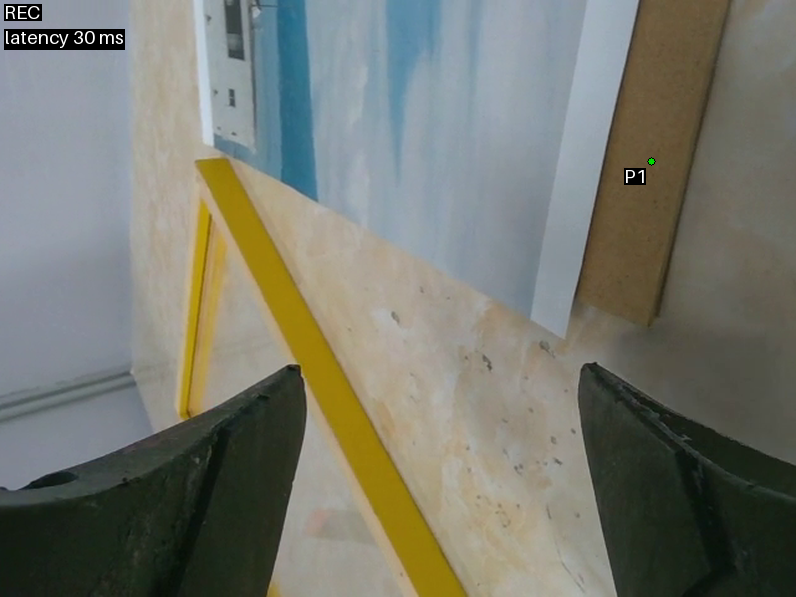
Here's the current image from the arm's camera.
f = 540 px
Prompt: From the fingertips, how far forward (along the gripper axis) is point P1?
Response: Looks like 1.1 inches.

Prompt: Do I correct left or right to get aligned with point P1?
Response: right

